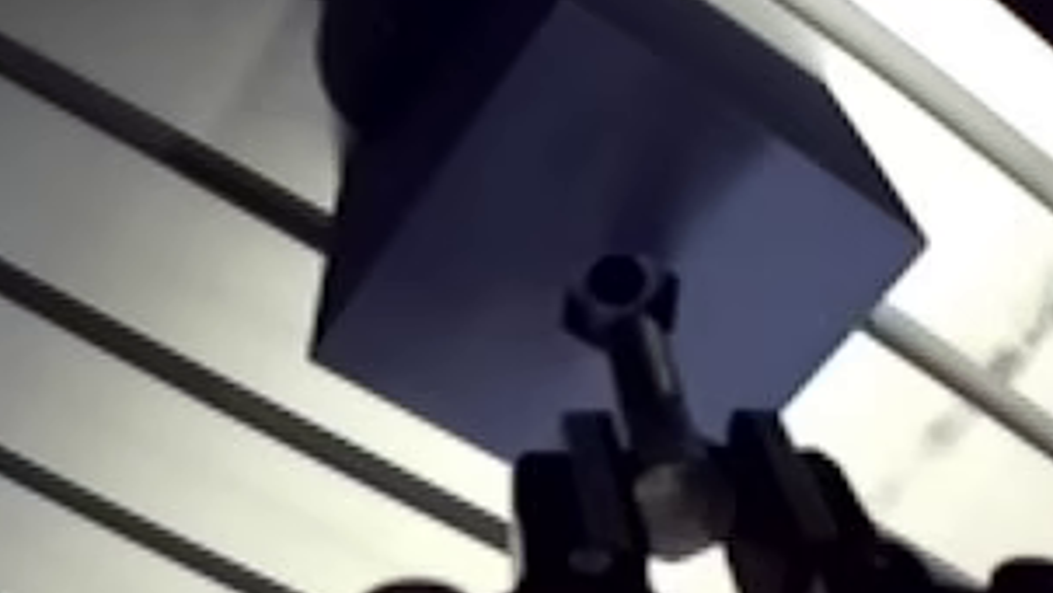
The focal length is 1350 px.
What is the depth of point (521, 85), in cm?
19.4
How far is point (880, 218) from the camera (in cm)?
20.5
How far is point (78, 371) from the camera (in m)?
0.309
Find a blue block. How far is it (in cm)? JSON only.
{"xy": [587, 127], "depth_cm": 19.8}
